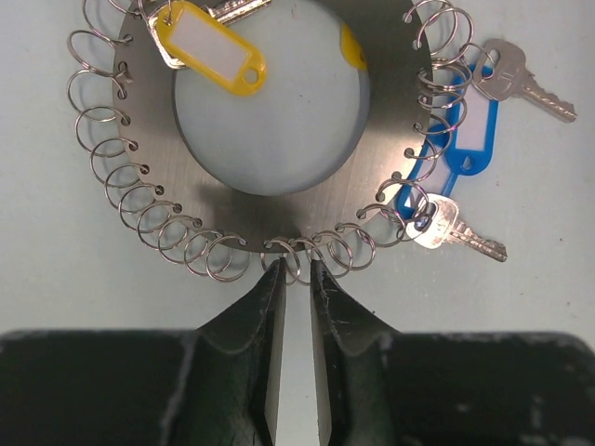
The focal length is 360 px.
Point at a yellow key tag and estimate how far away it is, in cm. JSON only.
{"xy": [189, 34], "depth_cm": 15.6}
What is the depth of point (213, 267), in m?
0.18
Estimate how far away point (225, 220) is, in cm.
17.2
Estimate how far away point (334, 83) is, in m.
0.17
